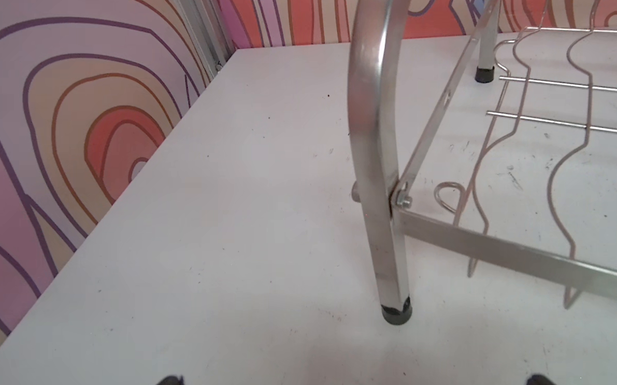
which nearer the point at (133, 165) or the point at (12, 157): The point at (12, 157).
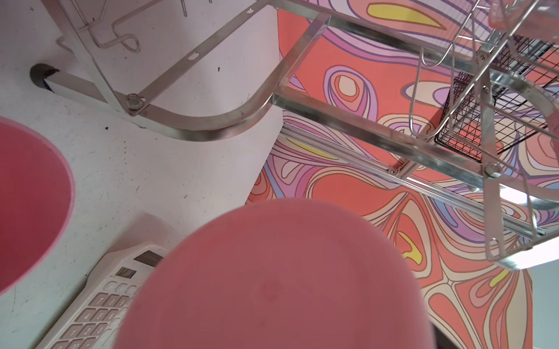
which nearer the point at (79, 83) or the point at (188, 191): The point at (79, 83).
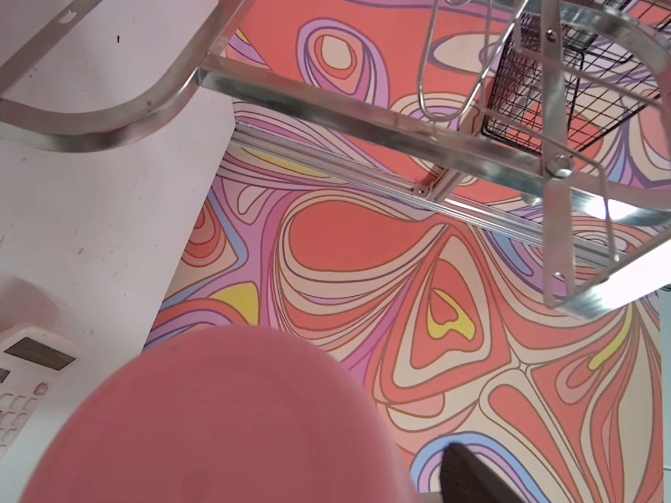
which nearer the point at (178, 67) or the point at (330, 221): The point at (178, 67).
